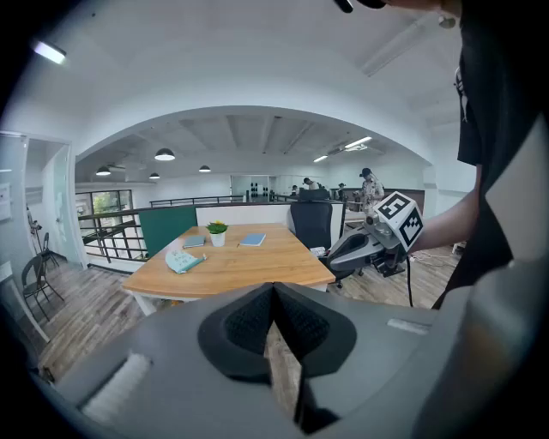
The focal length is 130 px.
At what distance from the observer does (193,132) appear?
3.31m

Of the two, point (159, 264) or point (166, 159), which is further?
point (166, 159)

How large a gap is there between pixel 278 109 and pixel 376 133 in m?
1.60

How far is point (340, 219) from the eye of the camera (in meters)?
1.59

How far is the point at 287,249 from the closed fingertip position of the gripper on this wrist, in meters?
0.71

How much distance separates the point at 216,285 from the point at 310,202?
123.1 centimetres

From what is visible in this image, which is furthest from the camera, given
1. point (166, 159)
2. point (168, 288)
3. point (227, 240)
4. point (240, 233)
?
point (166, 159)

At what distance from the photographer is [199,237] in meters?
0.93

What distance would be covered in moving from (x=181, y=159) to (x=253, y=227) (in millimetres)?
5737

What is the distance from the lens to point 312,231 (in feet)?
4.57

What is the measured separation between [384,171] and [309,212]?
4195 mm

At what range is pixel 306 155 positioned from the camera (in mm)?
5147

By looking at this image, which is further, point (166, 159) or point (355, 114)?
point (166, 159)

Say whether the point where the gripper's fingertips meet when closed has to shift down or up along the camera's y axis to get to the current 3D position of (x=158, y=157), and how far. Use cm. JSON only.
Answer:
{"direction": "up", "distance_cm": 153.4}

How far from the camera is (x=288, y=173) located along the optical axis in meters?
5.30

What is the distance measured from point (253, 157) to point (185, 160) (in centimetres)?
299.3

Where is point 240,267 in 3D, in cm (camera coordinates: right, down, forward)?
(-16.5, 24.9, 61.1)

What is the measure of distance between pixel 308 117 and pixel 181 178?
5601 millimetres

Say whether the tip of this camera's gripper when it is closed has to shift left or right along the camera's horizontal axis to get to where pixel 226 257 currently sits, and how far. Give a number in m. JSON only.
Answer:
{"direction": "left", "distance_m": 0.275}

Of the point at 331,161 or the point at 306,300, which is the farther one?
the point at 331,161

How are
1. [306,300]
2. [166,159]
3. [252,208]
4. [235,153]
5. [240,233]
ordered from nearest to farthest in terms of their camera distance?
1. [306,300]
2. [240,233]
3. [252,208]
4. [166,159]
5. [235,153]

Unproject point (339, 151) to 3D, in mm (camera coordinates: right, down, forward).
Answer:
(2458, -2485, 4263)

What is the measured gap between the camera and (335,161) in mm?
5043

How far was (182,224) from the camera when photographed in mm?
1250

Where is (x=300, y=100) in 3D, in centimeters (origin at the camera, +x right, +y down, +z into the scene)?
(33.4, -145.5, 127.3)

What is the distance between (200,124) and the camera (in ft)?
9.98

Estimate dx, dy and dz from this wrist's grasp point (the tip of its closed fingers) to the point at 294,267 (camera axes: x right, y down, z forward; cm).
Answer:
(9.5, 19.3, 50.1)
